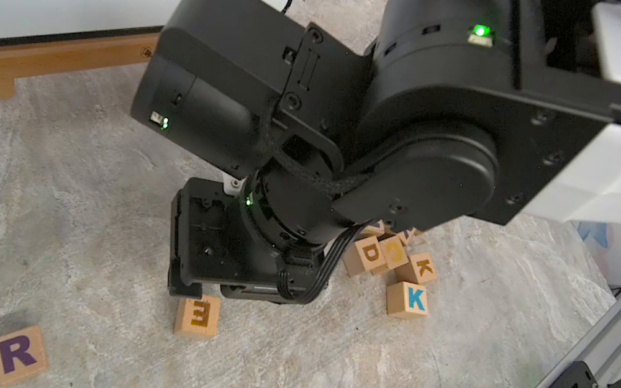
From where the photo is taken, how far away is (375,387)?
1.380 ft

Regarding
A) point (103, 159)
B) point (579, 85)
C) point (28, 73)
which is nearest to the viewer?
point (579, 85)

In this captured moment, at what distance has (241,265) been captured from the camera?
9.93 inches

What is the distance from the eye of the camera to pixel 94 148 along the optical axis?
36.4cm

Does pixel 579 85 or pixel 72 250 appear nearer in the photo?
pixel 579 85

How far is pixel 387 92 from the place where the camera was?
5.39 inches

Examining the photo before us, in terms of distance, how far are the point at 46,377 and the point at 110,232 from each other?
0.113m

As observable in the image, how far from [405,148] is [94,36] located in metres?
0.326

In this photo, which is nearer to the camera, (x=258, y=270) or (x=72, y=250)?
(x=258, y=270)

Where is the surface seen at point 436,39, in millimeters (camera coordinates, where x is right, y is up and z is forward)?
(39, 46, 138)

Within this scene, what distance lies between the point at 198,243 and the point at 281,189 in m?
0.075

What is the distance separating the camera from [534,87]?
0.125m

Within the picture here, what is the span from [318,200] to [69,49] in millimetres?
263

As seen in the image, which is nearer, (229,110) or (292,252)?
(229,110)

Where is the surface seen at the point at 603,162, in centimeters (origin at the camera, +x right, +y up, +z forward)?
(8.9, 0.9, 13.8)

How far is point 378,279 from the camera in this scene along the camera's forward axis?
1.540 ft

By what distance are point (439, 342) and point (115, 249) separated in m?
0.357

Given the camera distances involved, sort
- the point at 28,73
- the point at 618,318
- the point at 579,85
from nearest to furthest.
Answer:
the point at 579,85 < the point at 28,73 < the point at 618,318

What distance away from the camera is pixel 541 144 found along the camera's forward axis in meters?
0.134

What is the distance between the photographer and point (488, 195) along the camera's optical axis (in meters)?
0.137

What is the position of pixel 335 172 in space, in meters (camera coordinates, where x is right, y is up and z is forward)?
(0.009, 0.008, 0.169)

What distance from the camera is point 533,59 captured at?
13.2 centimetres
